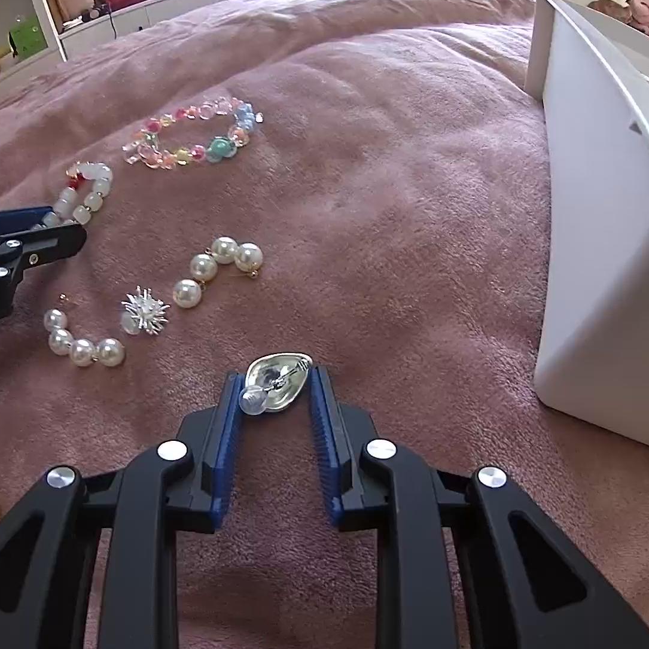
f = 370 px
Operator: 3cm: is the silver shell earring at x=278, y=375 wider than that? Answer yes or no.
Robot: No.
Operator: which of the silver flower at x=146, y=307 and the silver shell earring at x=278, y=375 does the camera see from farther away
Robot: The silver flower.
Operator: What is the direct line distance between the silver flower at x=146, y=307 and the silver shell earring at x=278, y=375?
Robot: 0.062m.
